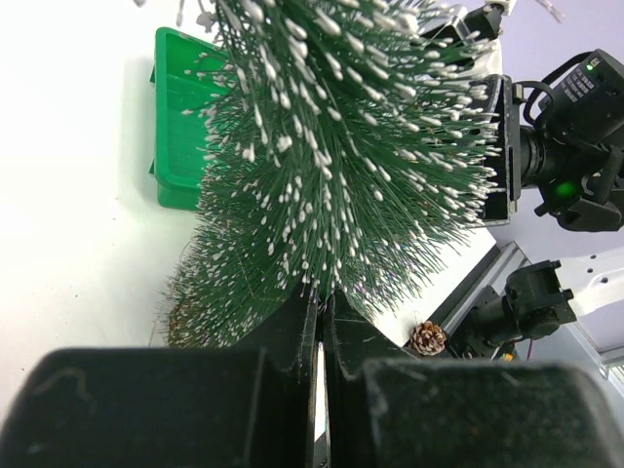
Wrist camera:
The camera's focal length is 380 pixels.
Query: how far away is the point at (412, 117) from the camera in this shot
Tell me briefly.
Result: Maybe 108 mm.
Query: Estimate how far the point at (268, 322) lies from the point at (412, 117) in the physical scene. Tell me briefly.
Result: Roughly 69 mm.
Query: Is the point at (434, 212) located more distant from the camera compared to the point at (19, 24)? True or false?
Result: false
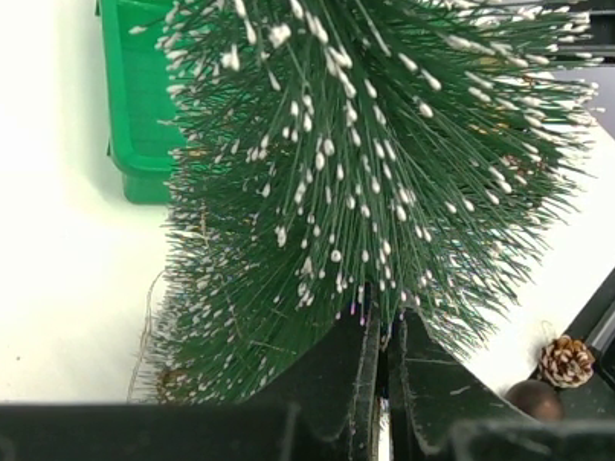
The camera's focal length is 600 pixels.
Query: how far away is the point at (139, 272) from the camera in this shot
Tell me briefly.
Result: Maybe 419 mm.
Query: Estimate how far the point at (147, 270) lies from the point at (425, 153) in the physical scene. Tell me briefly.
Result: Roughly 325 mm.
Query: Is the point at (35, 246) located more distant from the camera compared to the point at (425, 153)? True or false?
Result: true
